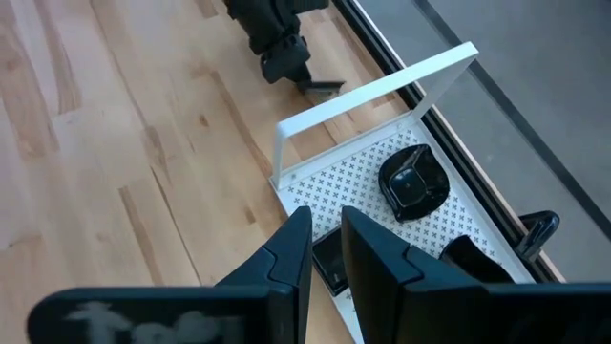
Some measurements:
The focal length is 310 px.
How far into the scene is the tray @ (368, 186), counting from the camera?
Roughly 40.8 centimetres
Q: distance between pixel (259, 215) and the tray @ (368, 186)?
Roughly 14.5 centimetres
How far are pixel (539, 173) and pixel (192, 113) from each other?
Roughly 164.4 centimetres
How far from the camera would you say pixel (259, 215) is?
Roughly 38.2 centimetres
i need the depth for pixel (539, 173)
Roughly 146.0 centimetres
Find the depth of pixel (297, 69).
Roughly 40.9 centimetres
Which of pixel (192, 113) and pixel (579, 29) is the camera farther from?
Pixel (579, 29)
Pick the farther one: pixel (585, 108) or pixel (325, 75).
Pixel (585, 108)
